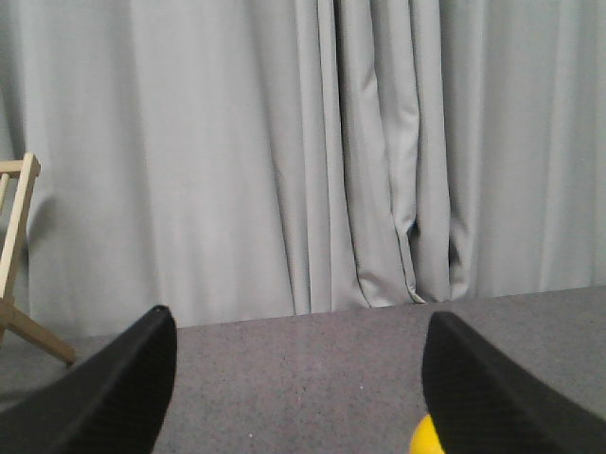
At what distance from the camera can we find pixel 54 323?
66.7 centimetres

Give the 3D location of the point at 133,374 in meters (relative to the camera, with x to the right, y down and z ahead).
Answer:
(-0.031, 0.030, 0.086)

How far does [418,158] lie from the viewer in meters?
0.69

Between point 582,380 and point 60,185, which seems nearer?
point 582,380

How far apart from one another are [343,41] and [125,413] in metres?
0.62

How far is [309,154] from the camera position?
65.7 cm

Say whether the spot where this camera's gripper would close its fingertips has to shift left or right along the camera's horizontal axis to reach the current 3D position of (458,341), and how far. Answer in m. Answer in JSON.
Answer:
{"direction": "right", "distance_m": 0.032}

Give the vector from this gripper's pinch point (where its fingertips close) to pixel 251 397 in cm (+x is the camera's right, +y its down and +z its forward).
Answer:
(-5.9, 18.2, 41.5)

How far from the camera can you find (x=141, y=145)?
2.183 ft

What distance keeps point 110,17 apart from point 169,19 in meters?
0.07

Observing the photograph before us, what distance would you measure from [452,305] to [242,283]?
328mm

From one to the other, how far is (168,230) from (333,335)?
285 millimetres

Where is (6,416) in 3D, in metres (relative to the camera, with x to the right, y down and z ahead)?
(-0.043, 0.030, 0.068)

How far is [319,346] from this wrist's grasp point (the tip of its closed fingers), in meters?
0.54

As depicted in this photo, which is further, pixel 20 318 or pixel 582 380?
pixel 582 380

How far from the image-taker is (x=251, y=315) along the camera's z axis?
0.72 m

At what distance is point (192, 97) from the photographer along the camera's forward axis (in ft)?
2.15

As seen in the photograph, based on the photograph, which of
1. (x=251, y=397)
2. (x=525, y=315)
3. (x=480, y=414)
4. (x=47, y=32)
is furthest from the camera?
(x=525, y=315)

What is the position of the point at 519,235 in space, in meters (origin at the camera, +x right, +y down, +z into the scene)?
(0.352, 0.044, 0.767)

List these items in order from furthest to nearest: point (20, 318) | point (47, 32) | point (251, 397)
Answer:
point (47, 32) → point (251, 397) → point (20, 318)

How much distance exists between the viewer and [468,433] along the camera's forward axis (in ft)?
0.30

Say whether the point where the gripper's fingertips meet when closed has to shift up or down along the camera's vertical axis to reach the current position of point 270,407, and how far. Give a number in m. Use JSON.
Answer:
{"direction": "down", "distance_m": 0.186}

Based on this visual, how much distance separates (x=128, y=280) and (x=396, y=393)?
399mm

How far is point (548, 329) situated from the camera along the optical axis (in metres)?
0.65

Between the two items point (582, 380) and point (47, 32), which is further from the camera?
point (47, 32)

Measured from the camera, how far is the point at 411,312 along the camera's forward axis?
2.348 ft

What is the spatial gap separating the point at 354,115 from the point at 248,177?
172 millimetres
